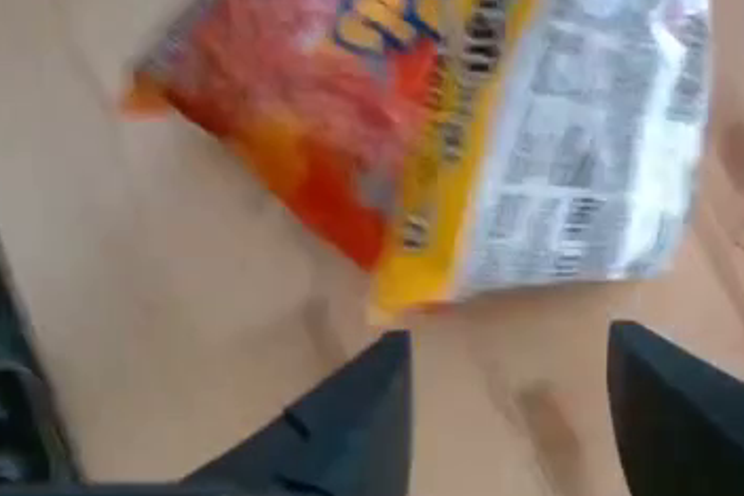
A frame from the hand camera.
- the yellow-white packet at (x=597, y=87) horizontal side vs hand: right
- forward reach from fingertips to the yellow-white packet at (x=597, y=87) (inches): 2
